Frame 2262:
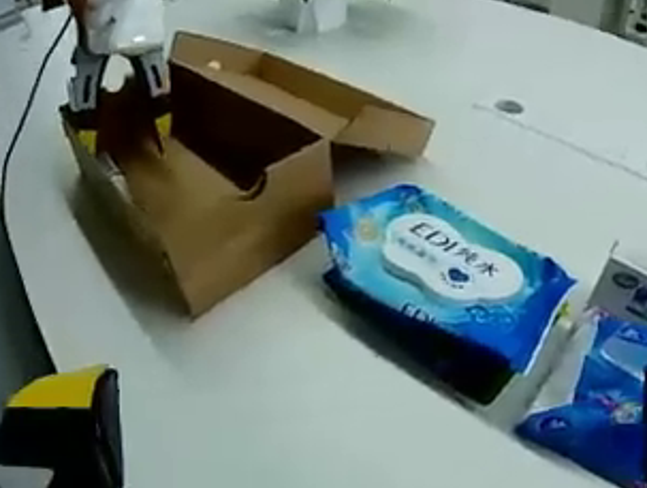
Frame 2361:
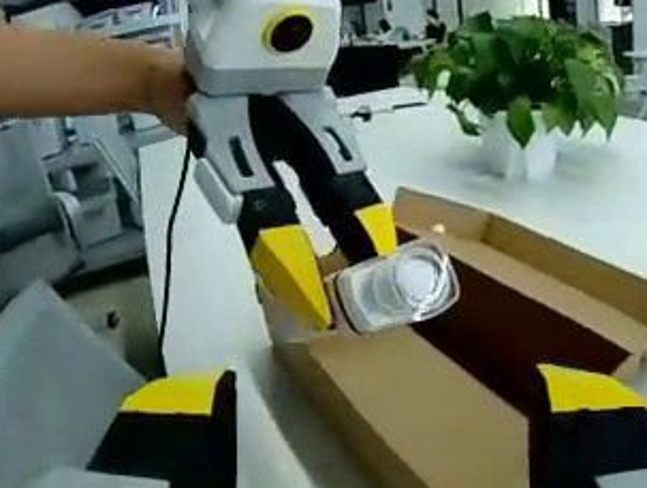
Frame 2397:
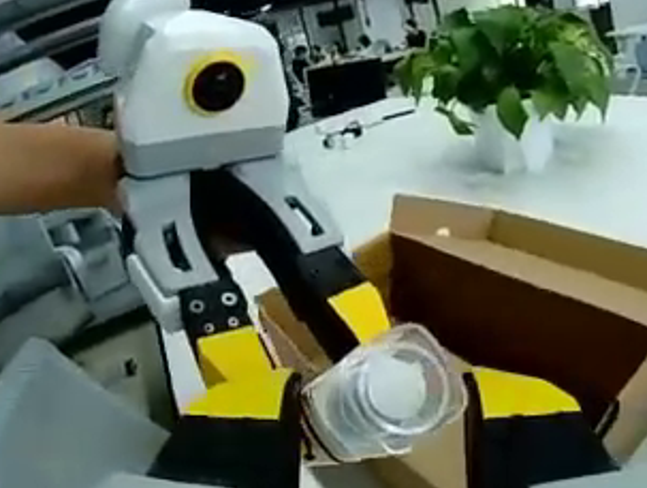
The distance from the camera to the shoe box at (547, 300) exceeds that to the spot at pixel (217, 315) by 13 cm.
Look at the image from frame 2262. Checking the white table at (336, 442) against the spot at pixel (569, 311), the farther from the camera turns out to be the spot at pixel (569, 311).
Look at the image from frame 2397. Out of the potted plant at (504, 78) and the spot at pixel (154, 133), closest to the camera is the spot at pixel (154, 133).
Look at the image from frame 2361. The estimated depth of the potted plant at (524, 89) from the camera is 62 cm.
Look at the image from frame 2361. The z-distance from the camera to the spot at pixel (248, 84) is 22 cm.
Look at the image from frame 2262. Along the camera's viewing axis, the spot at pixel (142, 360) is 31 cm out.
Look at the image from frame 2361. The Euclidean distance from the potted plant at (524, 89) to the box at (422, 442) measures 55 cm.
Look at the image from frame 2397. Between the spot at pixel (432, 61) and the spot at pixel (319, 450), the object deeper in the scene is the spot at pixel (432, 61).
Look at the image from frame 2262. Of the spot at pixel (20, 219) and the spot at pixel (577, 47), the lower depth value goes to the spot at pixel (20, 219).
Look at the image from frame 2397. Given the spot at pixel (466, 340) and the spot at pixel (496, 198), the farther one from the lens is the spot at pixel (496, 198).
